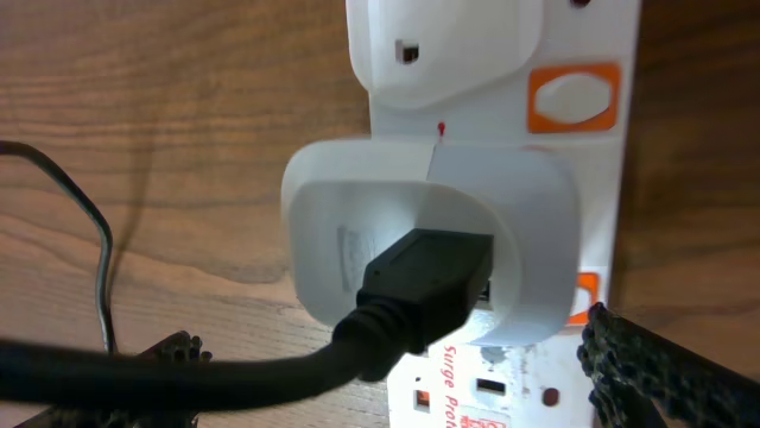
(1) Tell the distance of the fingers tips to the white adapter at pixel (371,189).
Solution: 0.042 m
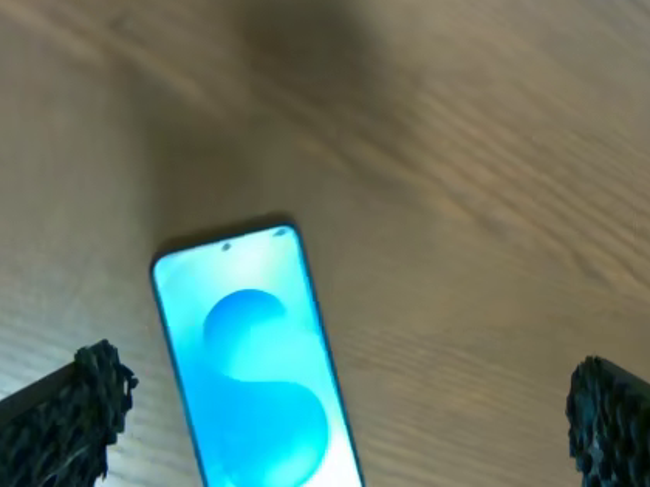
(2) Tell the distance of the fingers tips to the phone at pixel (248,347).
Solution: 0.163 m
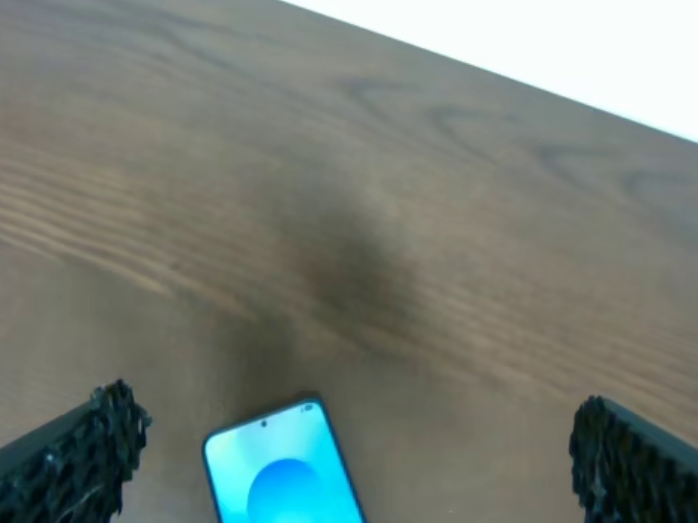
(3) Tell the distance of the fingers tips to the phone at pixel (281,483).
Solution: 0.210 m
